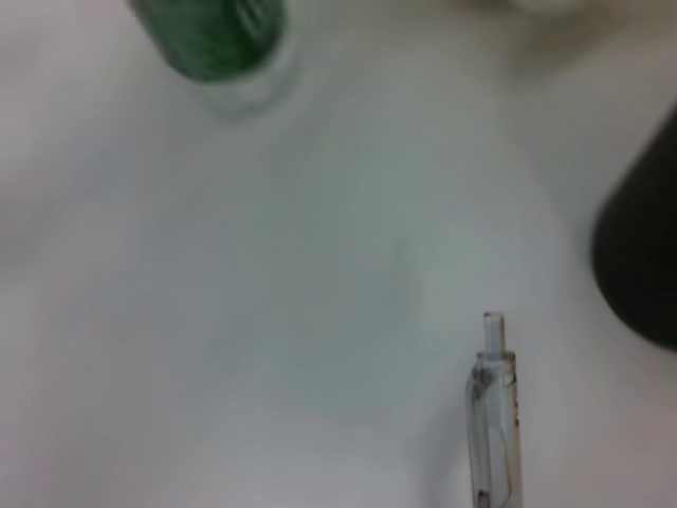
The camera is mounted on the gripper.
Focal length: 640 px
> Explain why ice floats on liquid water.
Ice floats because water expands as it freezes, making ice less dense than liquid water.
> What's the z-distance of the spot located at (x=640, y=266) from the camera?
256 millimeters.
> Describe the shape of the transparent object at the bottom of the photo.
It is long and thin, with a narrower tip at its upper end.
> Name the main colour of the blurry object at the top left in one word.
Green
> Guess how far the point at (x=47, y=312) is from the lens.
278 millimeters.
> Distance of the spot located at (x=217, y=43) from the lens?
250 millimeters.
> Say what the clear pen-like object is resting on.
A pale, whitish surface
